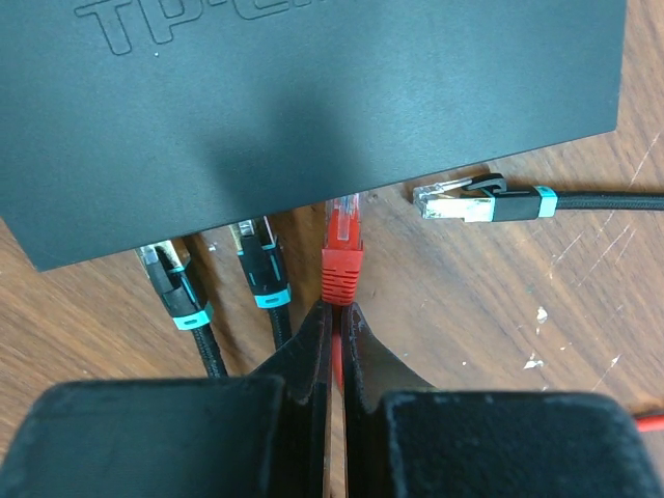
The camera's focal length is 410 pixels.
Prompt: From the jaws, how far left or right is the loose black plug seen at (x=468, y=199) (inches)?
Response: Right by 1.6 in.

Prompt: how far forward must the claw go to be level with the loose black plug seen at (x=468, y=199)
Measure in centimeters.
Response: Around 1.4 cm.

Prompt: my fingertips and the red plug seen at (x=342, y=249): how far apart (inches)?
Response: Around 1.3 in.

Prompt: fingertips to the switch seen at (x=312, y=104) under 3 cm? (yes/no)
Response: No.

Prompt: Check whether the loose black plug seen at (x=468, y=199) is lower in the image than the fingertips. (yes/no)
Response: No.

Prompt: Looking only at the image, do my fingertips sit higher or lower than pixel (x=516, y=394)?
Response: Higher.

